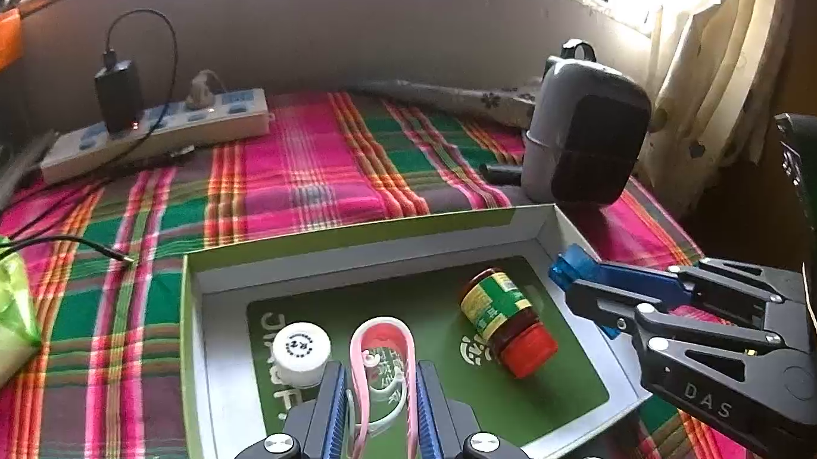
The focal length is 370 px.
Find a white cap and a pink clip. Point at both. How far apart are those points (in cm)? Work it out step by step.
White cap: pixel (302, 347), depth ≈ 16.3 cm
Pink clip: pixel (382, 331), depth ≈ 12.3 cm
Gap in the image plane ≈ 3.8 cm
Depth gap = 16.3 - 12.3 = 4.0 cm
Total distance = sqrt(gap in the image plane^2 + depth gap^2) = sqrt(3.8^2 + 4.0^2) = 5.5 cm
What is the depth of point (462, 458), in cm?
7.1
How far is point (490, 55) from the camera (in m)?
0.469
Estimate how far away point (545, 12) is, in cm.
42.6
